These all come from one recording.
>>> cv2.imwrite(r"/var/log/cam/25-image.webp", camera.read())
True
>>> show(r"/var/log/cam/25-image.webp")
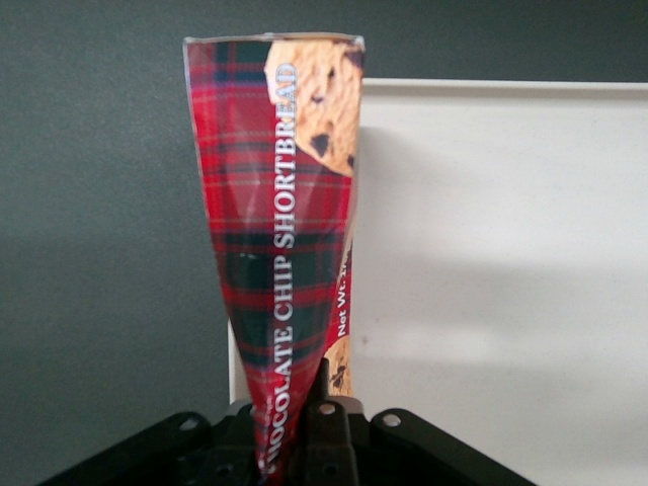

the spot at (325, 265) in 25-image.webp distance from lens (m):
0.095
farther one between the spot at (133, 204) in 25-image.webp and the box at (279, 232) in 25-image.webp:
spot at (133, 204) in 25-image.webp
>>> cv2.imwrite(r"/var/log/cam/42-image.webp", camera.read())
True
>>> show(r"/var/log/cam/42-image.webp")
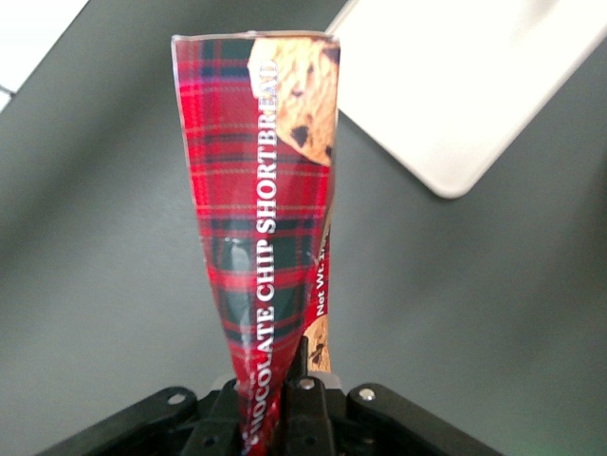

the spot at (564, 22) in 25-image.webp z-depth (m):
0.192
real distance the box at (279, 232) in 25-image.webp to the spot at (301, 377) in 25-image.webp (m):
0.038
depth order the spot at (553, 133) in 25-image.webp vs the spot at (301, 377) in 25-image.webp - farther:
spot at (553, 133) in 25-image.webp
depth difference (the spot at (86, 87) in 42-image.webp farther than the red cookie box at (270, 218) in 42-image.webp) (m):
0.378
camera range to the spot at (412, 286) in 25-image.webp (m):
0.202
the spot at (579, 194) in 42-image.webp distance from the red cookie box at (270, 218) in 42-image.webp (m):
0.546
